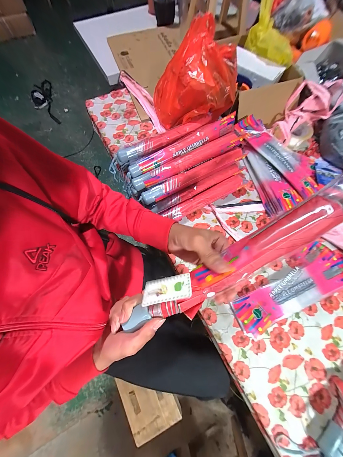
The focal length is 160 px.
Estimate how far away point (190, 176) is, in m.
0.45
